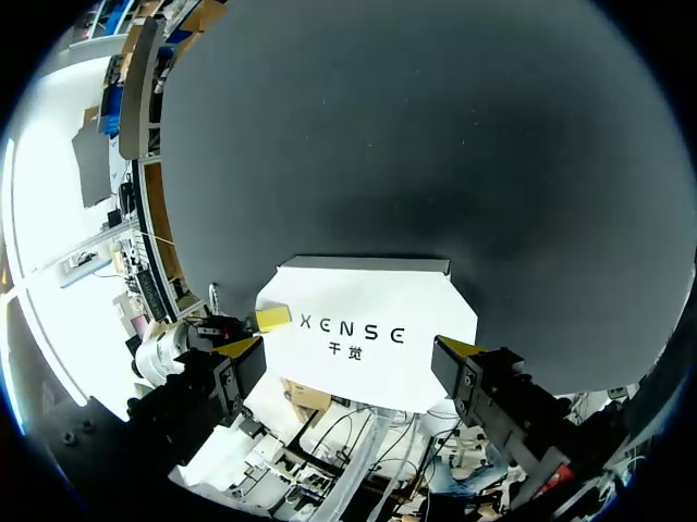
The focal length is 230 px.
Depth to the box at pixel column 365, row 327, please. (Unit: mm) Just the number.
215
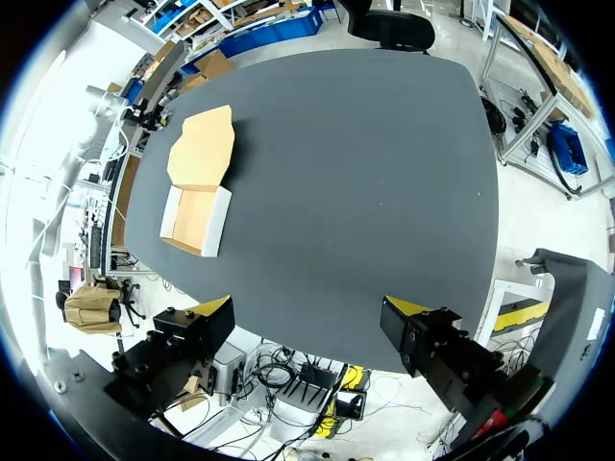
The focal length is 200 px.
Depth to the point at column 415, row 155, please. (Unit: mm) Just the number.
286
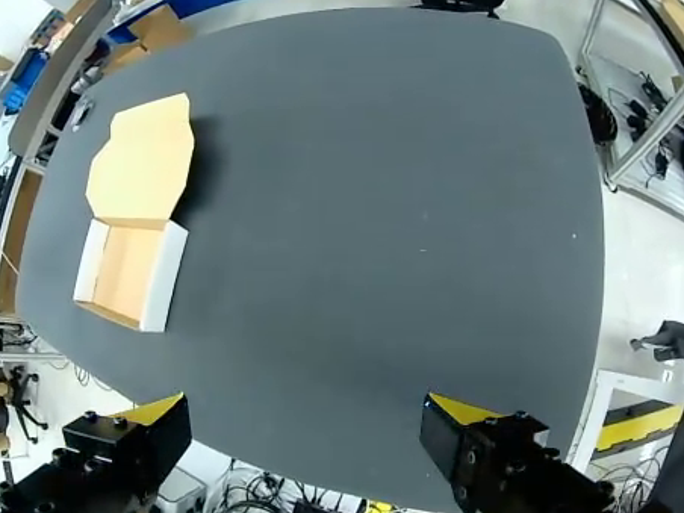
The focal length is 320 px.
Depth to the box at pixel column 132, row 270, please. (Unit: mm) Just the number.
398
